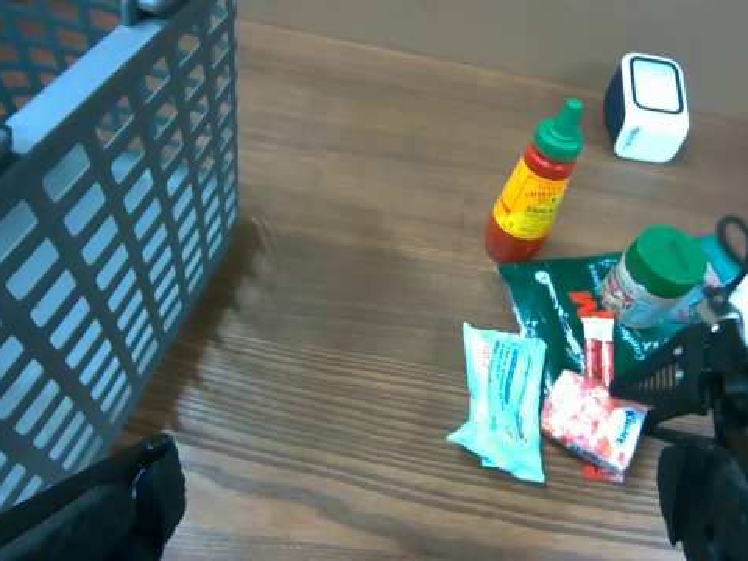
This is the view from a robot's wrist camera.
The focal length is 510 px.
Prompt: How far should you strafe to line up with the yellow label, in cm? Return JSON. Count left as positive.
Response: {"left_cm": -8.9}

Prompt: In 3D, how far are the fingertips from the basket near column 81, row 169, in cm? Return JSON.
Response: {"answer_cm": 22.6}

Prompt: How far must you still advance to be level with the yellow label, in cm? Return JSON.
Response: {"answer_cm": 38.0}

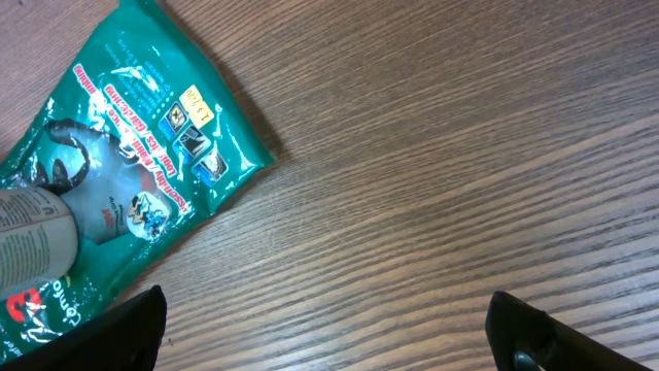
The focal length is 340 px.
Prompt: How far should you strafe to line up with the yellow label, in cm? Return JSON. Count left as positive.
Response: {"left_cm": 7.1}

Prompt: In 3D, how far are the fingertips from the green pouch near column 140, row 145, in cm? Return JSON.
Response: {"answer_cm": 16.0}

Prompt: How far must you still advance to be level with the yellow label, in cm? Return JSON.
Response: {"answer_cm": 11.0}

